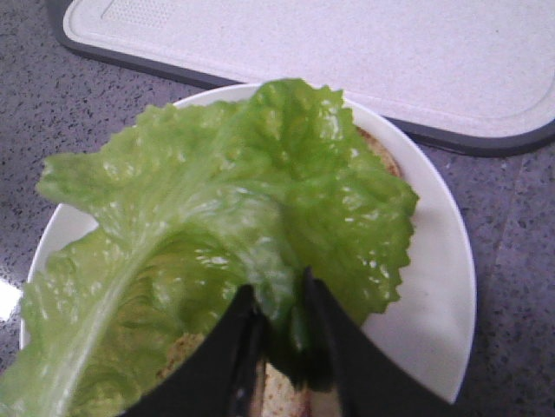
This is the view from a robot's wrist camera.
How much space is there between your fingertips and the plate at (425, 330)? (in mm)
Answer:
Close to 67 millimetres.
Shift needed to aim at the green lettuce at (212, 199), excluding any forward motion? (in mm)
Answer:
That's 20 millimetres left and 29 millimetres up.
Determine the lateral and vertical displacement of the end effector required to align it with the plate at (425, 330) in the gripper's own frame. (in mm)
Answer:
You'd move 51 millimetres right and 29 millimetres down.
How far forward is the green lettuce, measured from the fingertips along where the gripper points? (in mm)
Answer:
12 millimetres in the pointing direction.
